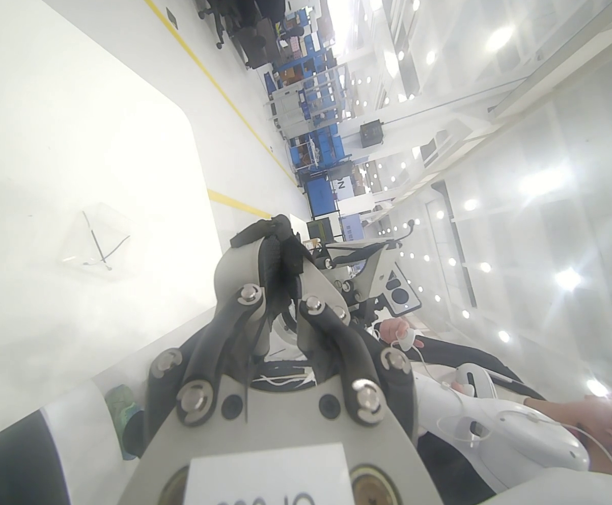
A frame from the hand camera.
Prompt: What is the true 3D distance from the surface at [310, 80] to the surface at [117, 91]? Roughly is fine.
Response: 18 ft

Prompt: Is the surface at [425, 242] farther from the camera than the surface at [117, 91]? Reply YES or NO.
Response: YES

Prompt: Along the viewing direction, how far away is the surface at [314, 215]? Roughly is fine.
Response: 20 ft

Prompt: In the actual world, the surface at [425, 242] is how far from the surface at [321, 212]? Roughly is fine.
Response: 11 ft

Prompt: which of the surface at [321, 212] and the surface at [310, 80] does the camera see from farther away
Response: the surface at [321, 212]

